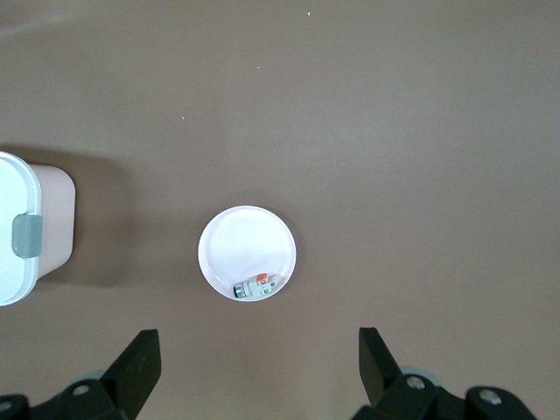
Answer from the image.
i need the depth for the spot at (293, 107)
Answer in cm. ~62.2 cm
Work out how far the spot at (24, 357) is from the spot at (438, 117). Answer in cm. ~94.9 cm
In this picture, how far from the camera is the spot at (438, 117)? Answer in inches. ~24.3 in
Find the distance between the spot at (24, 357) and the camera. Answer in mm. ~694 mm
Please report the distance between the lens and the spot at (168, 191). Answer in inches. ~25.4 in
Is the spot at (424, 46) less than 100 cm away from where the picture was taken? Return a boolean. true
